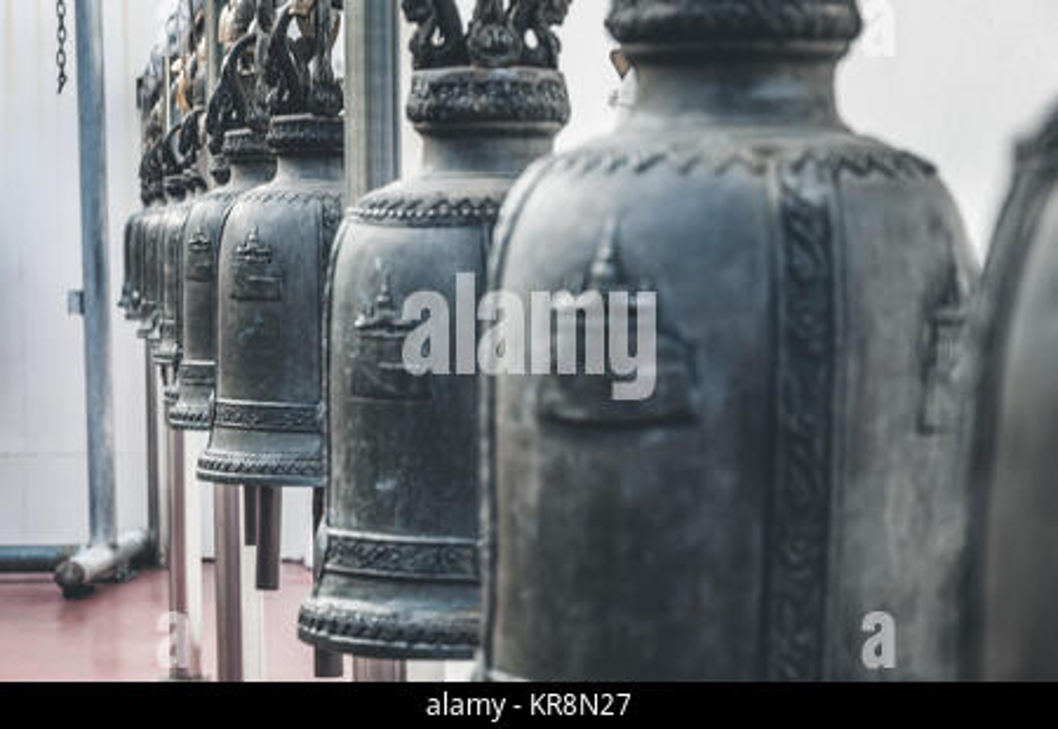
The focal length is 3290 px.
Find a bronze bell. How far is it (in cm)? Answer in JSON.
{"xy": [208, 238], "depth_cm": 441.2}
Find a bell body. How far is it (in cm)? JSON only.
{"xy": [732, 398], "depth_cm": 253.7}
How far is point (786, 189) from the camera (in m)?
2.58
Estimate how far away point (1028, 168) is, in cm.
212.1
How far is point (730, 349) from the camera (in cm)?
253.2
